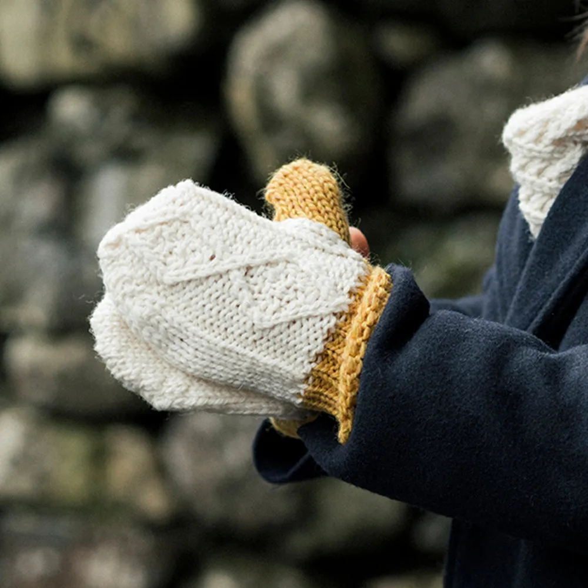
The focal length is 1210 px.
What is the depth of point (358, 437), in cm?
83.5
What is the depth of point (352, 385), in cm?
84.0
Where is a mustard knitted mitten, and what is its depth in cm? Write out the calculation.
Pixel: (241, 301)
Endpoints: (104, 294), (382, 308)
Apparent span = sqrt((382 - 104)^2 + (308 - 294)^2) = 278 px
Physical span ≈ 20.0 cm
Depth = focal length * physical span / apparent span = 1210 * 20.0 / 278 = 87.1 cm
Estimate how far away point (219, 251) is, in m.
0.86
